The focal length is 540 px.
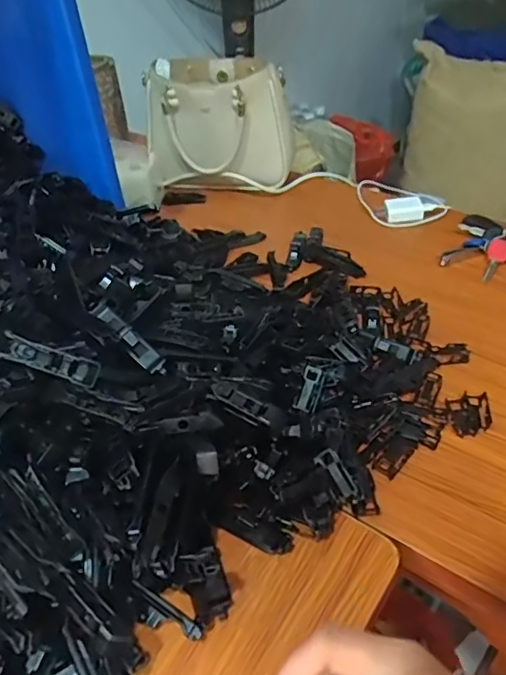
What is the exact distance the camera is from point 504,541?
1.282 ft

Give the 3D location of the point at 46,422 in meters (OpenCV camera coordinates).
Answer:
(-0.150, 0.062, 0.393)

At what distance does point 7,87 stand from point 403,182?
161.3 centimetres

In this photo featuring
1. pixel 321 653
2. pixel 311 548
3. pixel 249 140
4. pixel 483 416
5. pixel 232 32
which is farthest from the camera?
pixel 232 32

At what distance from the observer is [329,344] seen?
1.745ft

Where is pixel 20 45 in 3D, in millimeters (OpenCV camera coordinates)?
(-224, -281, 520)

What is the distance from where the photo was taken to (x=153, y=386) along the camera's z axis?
40.4cm

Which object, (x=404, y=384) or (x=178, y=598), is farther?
(x=404, y=384)

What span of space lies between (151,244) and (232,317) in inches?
6.31

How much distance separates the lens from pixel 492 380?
0.51m

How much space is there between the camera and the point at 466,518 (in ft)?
1.34

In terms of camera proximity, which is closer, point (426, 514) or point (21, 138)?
point (426, 514)

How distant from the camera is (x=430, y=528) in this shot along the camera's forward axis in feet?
1.32

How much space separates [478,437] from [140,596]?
299mm

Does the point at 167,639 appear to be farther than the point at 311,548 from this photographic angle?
No

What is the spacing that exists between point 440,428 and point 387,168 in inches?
62.41

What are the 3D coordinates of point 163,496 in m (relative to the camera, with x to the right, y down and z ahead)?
(-0.058, 0.104, 0.353)

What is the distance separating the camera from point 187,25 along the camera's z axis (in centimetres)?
128.0

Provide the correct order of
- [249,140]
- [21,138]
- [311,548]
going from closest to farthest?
[311,548], [21,138], [249,140]

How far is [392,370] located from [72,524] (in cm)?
31.4

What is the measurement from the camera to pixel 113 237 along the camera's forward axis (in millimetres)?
548

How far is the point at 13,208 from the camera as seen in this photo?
1.703 feet

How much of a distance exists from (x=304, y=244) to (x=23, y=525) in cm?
47.1
